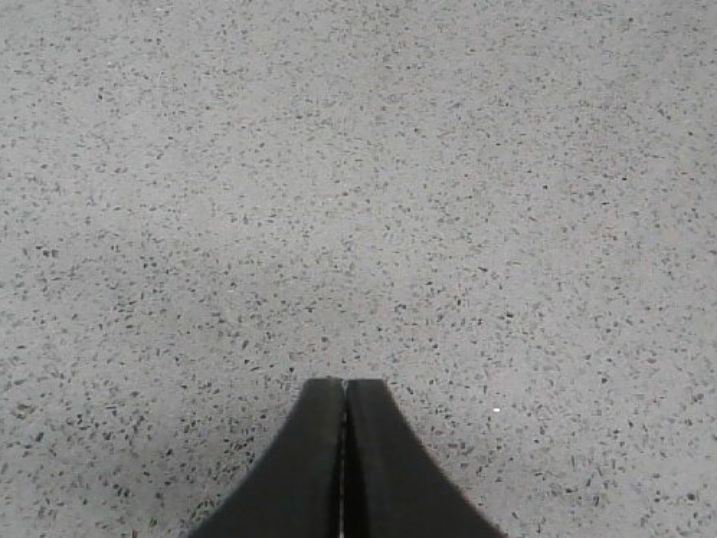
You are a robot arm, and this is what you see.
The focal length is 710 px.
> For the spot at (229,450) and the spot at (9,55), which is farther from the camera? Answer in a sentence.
That's the spot at (9,55).
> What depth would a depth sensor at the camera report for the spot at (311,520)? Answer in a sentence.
The camera is 2.9 in from the spot at (311,520).
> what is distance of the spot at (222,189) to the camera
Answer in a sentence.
It's 12.9 in away.
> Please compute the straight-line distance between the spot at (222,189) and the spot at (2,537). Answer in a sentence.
They're about 6.5 in apart.
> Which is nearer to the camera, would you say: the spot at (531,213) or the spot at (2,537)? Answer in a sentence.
The spot at (2,537) is closer to the camera.
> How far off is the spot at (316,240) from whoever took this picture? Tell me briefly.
Roughly 12.5 in from the viewpoint.
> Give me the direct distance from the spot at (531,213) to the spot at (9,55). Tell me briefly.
Approximately 10.8 in.
